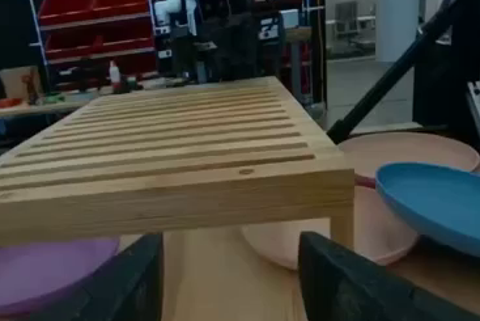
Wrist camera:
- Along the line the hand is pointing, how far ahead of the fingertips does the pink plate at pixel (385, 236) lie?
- 34.0 cm or so.
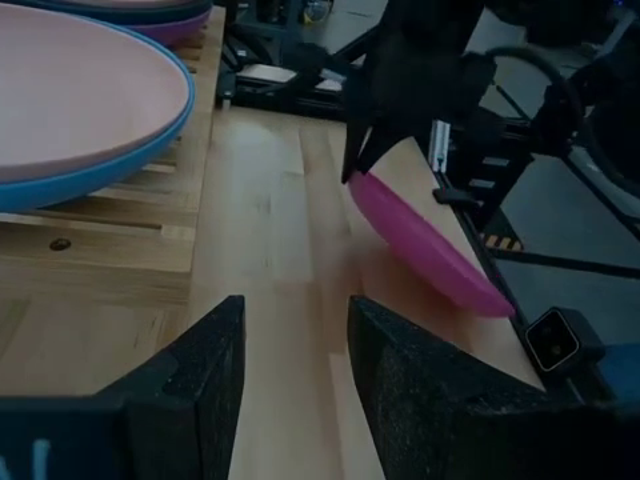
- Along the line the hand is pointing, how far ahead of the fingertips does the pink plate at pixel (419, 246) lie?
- 23.8 cm or so.
